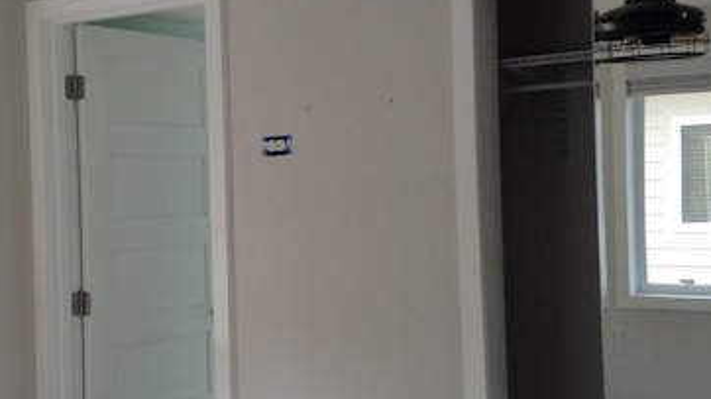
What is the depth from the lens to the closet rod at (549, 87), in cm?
331.1
